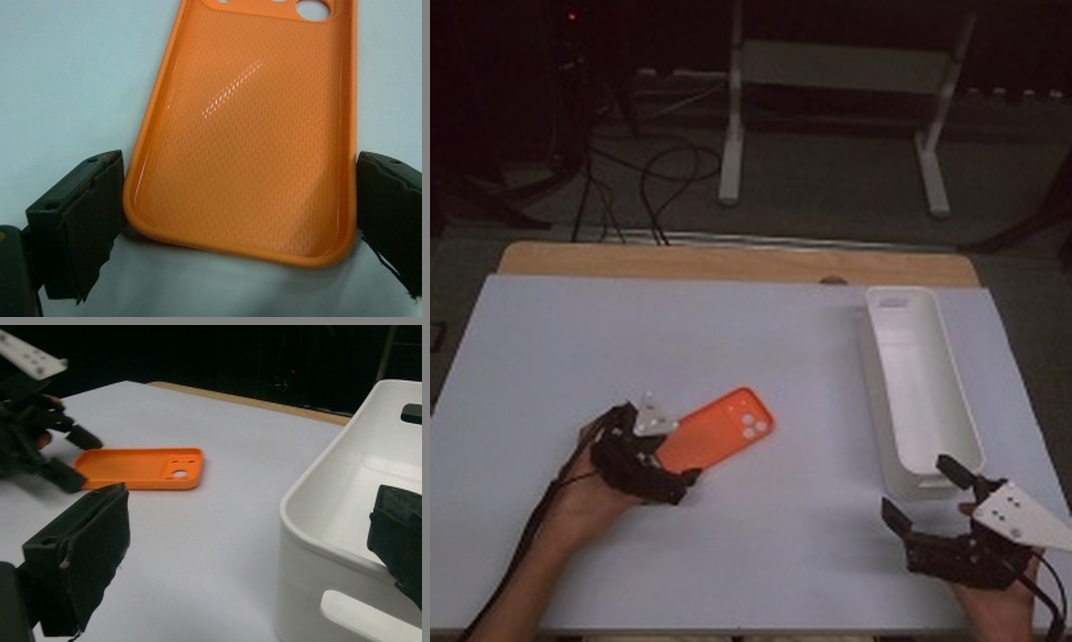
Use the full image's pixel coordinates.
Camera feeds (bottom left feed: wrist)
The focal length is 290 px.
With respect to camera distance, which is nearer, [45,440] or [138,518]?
[138,518]

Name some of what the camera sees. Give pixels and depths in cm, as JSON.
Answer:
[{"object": "long white bin", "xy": [308, 543], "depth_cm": 10.6}, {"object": "case", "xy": [138, 466], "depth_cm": 34.3}]

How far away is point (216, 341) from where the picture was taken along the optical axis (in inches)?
59.15

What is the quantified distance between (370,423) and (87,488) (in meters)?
0.302

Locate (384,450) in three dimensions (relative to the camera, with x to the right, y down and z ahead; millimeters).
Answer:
(197, -37, 318)

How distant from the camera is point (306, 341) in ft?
5.759

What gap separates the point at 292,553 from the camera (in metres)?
0.117

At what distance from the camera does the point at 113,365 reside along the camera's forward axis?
4.538 ft

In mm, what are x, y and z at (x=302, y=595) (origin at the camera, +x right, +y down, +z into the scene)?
(40, 49, 124)

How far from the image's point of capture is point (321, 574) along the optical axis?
4.33 inches

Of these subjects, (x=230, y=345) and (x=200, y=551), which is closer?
(x=200, y=551)

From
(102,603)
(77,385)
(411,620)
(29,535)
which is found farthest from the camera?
(77,385)

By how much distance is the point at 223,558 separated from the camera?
0.224 metres

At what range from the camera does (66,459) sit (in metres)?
0.371

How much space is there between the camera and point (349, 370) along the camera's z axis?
1.748m

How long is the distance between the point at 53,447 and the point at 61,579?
1.295ft

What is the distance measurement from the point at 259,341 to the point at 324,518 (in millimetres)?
1478

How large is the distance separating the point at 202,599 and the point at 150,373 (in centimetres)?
160.8
